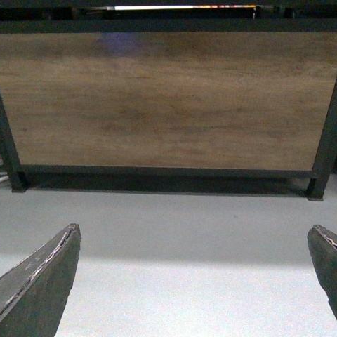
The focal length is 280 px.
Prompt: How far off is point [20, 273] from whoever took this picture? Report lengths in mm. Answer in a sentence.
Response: From the viewpoint of this photo, point [20, 273] is 72 mm away.

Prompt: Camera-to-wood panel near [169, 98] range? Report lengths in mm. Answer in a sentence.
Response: The range from the camera to the wood panel near [169, 98] is 810 mm.

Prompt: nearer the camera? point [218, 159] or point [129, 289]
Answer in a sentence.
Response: Between point [218, 159] and point [129, 289], the one closer to the camera is point [129, 289].

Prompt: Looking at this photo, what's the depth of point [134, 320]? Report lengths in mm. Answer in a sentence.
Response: The estimated depth of point [134, 320] from the camera is 597 mm.

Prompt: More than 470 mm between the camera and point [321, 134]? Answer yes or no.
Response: yes

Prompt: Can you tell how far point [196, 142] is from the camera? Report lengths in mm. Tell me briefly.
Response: Measured from the camera, point [196, 142] is 879 mm away.

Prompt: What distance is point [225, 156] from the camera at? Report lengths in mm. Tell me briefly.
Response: Looking through the camera, point [225, 156] is about 899 mm away.

